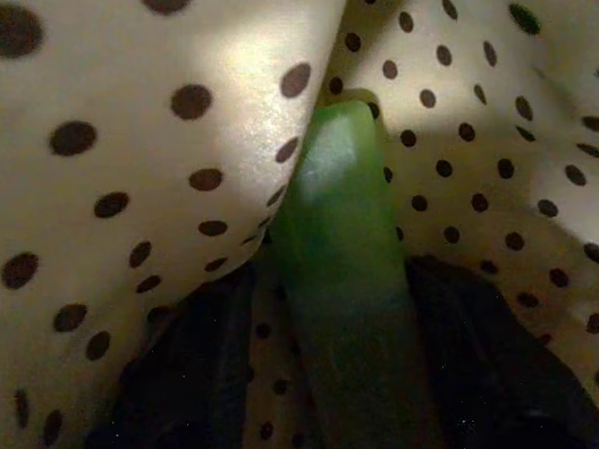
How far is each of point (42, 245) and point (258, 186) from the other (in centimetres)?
3.1

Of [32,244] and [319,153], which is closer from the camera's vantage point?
[32,244]

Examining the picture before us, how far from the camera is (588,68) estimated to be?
6.3cm

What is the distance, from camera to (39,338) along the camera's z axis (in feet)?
0.205

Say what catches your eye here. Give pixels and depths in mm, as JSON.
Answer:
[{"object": "light-green highlighter", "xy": [340, 269], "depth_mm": 85}]

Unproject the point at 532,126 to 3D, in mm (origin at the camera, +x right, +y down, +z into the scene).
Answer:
(42, -18, 81)

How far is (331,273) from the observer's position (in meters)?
0.086

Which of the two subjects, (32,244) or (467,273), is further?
(467,273)

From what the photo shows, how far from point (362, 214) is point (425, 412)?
1.58 inches

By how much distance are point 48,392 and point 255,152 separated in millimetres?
45

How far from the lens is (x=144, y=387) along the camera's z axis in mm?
63

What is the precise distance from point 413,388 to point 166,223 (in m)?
0.055

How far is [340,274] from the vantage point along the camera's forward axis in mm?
85

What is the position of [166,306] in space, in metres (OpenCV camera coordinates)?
(-0.024, 0.015, 0.079)

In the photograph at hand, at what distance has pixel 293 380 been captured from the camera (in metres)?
0.098

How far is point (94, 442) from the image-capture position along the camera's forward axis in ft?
0.198

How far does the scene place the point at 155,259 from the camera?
73 mm
